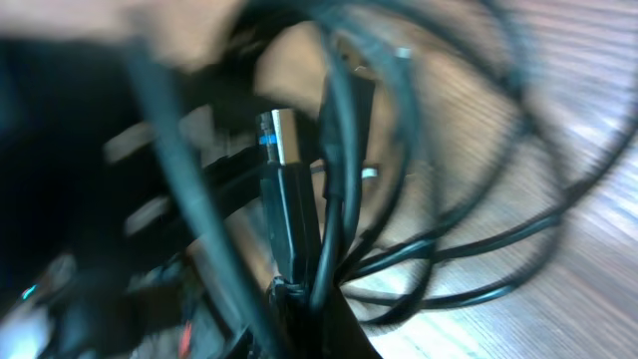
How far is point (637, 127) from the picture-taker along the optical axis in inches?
6.86

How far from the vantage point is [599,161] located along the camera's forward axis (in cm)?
18.3

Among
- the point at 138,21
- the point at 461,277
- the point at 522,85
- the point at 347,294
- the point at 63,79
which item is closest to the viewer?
the point at 63,79

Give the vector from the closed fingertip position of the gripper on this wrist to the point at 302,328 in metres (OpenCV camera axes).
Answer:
(-0.003, -0.003, -0.027)

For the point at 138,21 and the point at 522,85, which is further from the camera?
the point at 138,21

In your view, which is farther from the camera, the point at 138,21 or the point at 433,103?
the point at 138,21

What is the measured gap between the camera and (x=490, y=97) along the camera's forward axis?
0.219 metres

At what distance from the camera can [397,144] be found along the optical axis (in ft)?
0.857

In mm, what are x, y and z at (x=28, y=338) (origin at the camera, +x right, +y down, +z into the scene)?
(-238, 133, 266)

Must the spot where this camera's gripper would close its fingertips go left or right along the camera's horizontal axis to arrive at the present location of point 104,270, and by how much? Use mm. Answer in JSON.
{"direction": "left", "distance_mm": 53}

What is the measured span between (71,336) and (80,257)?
28.5 cm

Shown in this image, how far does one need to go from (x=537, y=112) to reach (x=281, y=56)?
24.6 centimetres

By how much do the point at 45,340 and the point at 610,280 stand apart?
41.5 cm

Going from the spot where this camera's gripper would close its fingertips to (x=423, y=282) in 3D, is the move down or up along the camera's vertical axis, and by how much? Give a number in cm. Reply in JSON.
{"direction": "down", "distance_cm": 4.5}

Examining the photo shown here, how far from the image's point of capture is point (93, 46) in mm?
68

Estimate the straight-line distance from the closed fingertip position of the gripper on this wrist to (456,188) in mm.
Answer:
173

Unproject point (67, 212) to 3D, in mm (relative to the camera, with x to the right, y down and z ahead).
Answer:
(-56, 8, 72)

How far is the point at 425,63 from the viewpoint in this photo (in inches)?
9.80

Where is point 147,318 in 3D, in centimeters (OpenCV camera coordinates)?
(-18.2, 15.2, 34.6)

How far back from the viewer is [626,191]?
0.578 feet

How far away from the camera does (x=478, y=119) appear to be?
224 mm

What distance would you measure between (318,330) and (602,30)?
0.761 ft

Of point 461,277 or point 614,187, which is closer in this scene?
point 614,187

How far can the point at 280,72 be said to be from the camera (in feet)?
1.145

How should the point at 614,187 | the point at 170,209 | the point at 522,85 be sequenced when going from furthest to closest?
the point at 522,85 → the point at 614,187 → the point at 170,209

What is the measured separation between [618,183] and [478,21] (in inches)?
5.27
